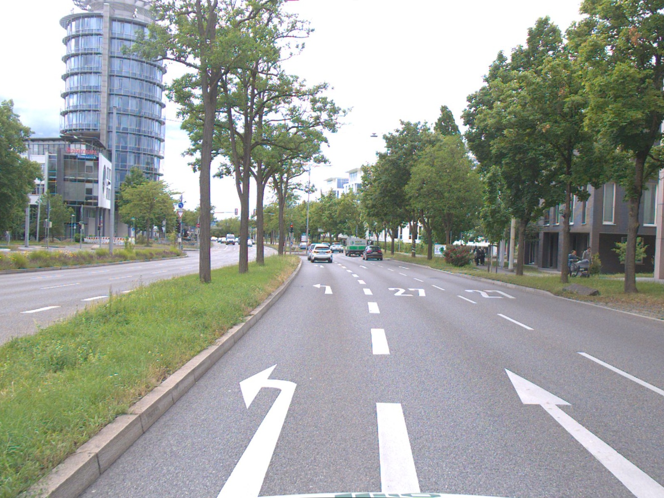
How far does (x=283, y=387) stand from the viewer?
7.00m

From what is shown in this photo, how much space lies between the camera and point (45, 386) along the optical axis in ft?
18.8

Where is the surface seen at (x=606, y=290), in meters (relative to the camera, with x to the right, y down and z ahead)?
(9.33, 1.34, 22.51)

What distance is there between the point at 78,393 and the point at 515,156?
27.8 meters

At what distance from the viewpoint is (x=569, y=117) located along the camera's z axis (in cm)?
2596

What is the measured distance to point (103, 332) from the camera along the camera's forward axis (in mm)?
8500

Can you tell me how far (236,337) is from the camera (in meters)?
10.4

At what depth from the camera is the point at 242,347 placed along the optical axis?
32.0 ft

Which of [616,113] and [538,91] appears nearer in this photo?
[616,113]

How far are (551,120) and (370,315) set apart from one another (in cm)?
1367

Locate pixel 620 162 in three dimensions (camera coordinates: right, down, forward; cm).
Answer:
(1032, -296, 2368)

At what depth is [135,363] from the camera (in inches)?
272

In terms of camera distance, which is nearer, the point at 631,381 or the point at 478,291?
the point at 631,381

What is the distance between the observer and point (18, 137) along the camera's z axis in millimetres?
65680

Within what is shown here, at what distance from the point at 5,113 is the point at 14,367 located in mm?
67318

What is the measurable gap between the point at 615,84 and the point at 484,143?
13.9 meters

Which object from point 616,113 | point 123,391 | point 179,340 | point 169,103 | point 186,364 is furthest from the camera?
point 169,103

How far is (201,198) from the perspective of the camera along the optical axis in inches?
747

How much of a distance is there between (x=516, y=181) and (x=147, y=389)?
29367mm

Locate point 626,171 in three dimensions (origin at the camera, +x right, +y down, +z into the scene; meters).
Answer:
(10.14, -2.55, 22.79)

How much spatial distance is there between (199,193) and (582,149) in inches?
776

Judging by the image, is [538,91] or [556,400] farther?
[538,91]

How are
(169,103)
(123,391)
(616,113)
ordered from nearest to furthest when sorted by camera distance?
(123,391) < (616,113) < (169,103)
